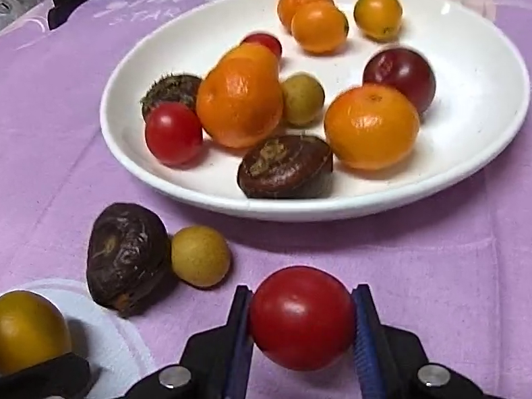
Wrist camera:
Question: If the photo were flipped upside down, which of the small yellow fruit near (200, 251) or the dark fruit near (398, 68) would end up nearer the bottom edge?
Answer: The dark fruit.

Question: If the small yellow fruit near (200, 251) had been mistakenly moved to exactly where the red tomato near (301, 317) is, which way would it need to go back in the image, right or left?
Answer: Left.

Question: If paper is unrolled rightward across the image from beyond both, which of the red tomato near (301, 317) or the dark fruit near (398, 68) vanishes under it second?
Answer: The dark fruit.

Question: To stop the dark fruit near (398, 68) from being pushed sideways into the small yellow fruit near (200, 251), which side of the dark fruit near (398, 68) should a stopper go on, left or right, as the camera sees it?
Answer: Left.

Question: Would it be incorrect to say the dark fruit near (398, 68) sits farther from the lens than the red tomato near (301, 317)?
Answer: No.

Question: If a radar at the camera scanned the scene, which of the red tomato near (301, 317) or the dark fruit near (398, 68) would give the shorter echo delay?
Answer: The red tomato.

